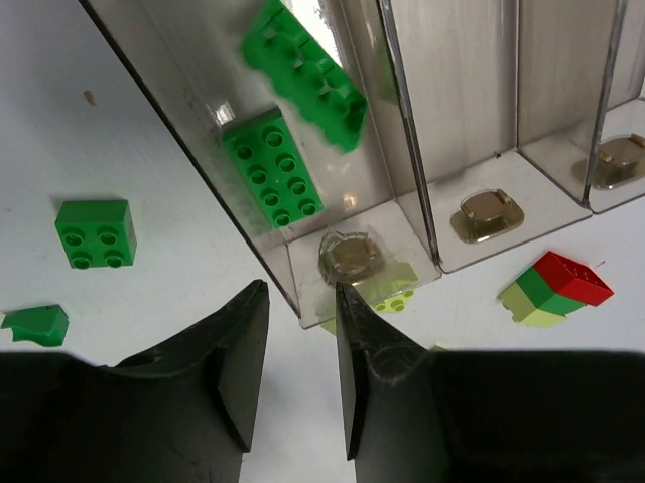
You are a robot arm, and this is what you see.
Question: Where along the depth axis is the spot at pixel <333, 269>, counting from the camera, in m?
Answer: The distance between the lens and the spot at pixel <333, 269> is 0.227 meters.

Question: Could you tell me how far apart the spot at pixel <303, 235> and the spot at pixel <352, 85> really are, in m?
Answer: Between the spot at pixel <303, 235> and the spot at pixel <352, 85>, the distance is 0.106 meters.

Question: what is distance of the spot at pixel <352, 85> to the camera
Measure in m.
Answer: The spot at pixel <352, 85> appears at a camera distance of 0.177 meters.

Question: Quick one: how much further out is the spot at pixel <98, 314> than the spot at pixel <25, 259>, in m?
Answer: The extra depth of the spot at pixel <98, 314> over the spot at pixel <25, 259> is 0.041 meters.

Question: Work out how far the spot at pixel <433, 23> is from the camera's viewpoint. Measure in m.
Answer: The distance from the camera to the spot at pixel <433, 23> is 0.183 meters.

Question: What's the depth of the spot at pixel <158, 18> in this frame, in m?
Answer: In this image, the depth of the spot at pixel <158, 18> is roughly 0.160 meters.

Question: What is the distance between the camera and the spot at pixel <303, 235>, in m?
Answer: Seen from the camera, the spot at pixel <303, 235> lies at a depth of 0.256 meters.

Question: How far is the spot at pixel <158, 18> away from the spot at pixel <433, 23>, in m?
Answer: The distance from the spot at pixel <158, 18> to the spot at pixel <433, 23> is 0.122 meters.

